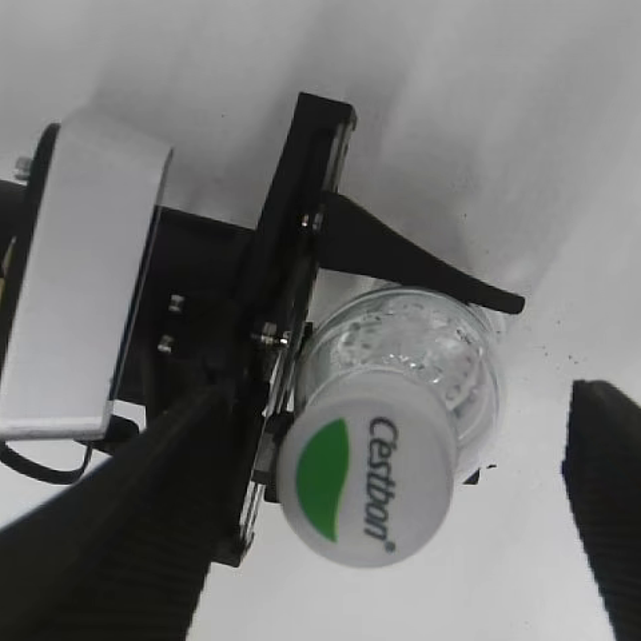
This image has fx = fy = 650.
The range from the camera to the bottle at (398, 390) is 4.4 inches.
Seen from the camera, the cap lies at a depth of 4.2 inches.
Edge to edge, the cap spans 1.2 inches.
